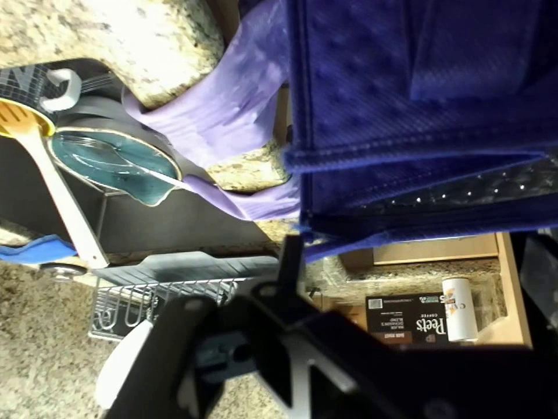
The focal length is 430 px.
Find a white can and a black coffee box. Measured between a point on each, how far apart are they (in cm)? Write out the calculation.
White can: pixel (458, 308), depth ≈ 105.0 cm
Black coffee box: pixel (408, 320), depth ≈ 118.2 cm
Offset in the image plane ≈ 12.1 cm
Depth offset = 118.2 − 105.0 = 13.2 cm
Total distance = √(offset in the image plane² + depth offset²) = √(12.1² + 13.2²) = 17.9 cm
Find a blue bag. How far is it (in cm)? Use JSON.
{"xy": [358, 92], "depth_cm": 15.4}
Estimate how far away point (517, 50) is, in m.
0.138
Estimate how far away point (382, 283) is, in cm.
110.0
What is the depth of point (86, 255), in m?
0.624
